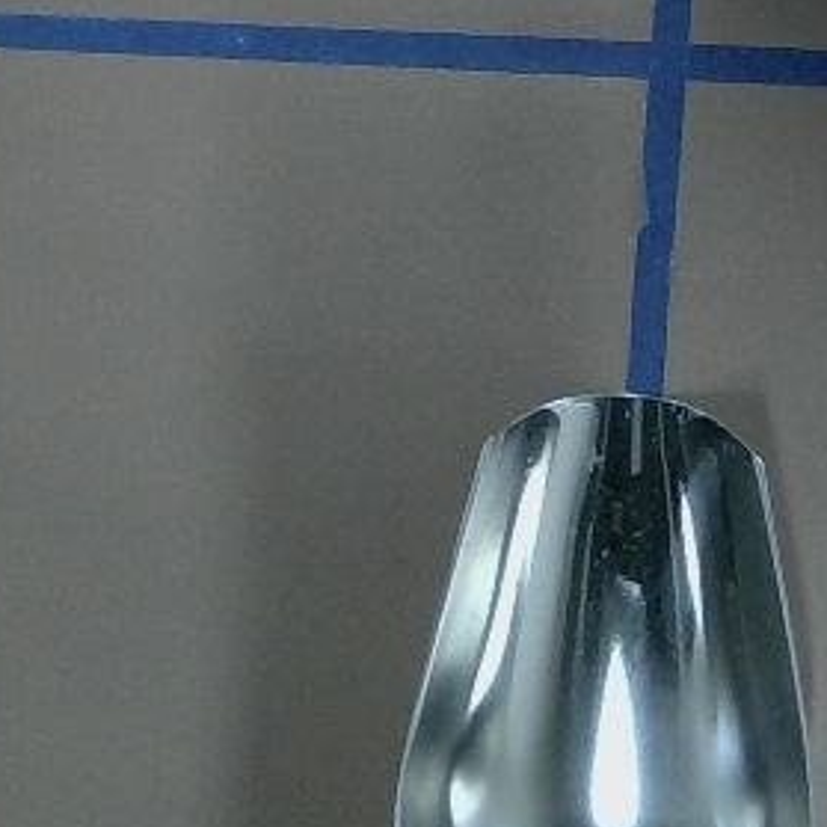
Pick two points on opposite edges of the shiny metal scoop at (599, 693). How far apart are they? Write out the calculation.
Physical size ≈ 9.4 cm
Edge pixels: (419, 693), (798, 693)
Size in the image = 798 - 419 = 379 px
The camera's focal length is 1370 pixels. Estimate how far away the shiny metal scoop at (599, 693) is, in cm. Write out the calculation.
Distance from the camera = focal length · physical size / size in the image = 1370 · 9.4 / 379 = 34.0 cm
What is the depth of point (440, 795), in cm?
33.4
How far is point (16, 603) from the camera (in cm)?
37.9
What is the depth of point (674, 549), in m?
0.341
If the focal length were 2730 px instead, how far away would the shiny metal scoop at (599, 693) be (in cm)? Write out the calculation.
Distance from the camera = focal length · physical size / size in the image = 2730 · 9.4 / 379 = 67.7 cm
